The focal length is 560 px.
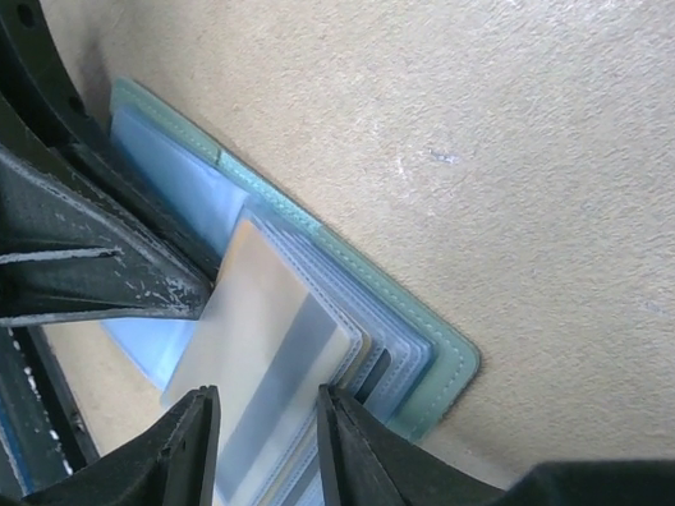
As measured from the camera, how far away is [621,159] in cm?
11.8

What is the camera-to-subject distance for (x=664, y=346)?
0.118 meters

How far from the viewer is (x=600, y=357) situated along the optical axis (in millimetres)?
126

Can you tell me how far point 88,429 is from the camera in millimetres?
277

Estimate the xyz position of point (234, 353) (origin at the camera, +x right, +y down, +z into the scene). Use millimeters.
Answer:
(-33, 32, 173)

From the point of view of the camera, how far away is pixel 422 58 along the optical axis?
14.0 centimetres

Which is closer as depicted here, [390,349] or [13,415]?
[390,349]

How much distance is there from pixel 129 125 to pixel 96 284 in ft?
0.198

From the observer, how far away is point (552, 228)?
0.419ft

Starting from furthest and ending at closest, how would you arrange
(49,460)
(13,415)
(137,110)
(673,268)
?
(13,415) > (49,460) > (137,110) > (673,268)

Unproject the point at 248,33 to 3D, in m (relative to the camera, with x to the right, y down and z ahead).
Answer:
(-0.028, -0.067, 0.170)

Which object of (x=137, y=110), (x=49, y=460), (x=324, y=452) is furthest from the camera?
(x=49, y=460)

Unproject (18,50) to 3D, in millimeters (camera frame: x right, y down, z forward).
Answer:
(-102, -65, 168)

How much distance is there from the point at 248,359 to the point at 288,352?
0.060ft

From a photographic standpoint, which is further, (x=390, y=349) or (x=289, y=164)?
(x=289, y=164)

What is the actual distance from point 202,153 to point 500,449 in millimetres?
125

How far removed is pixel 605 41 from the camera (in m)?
0.117

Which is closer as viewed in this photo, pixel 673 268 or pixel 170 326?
pixel 673 268

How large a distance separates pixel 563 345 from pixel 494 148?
4.7cm

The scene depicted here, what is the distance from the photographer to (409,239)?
0.487ft

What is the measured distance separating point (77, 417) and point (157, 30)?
20.5cm

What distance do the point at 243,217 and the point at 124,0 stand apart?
103 millimetres

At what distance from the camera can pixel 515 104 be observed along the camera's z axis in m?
0.129
